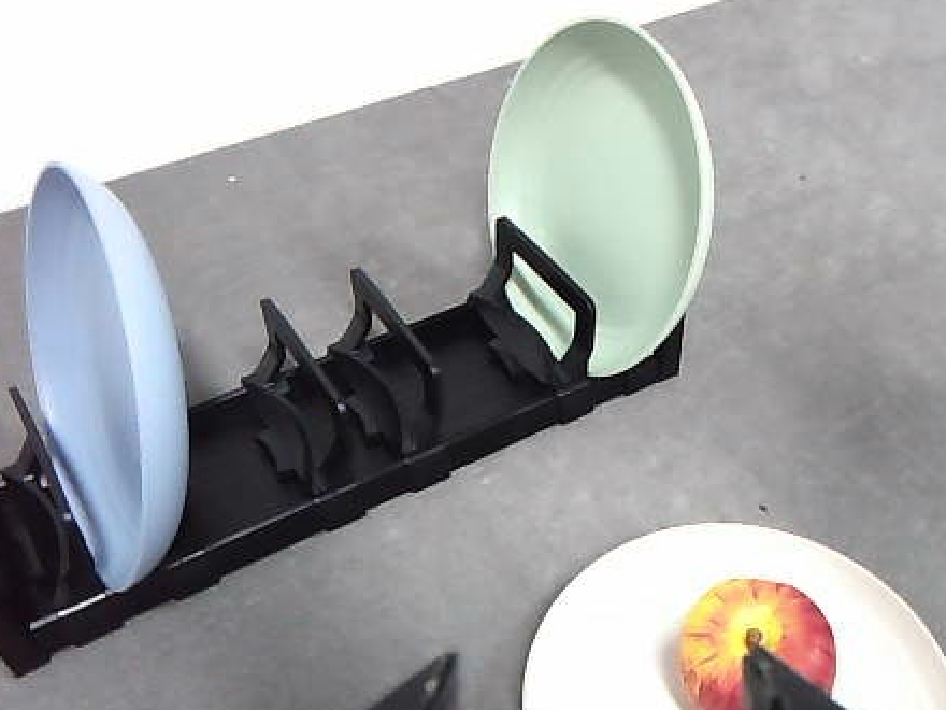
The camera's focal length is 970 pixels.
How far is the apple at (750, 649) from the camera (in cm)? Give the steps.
Physical span ≈ 7.0 cm
Edges: (684, 687), (819, 611)
Apparent span = √((819 − 684)² + (687 − 611)²) = 155 px
Distance = focal length × physical span / apparent span = 970 × 7.0 / 155 = 43.8 cm
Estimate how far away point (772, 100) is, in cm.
86.1
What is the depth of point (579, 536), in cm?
54.3
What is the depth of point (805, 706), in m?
0.110
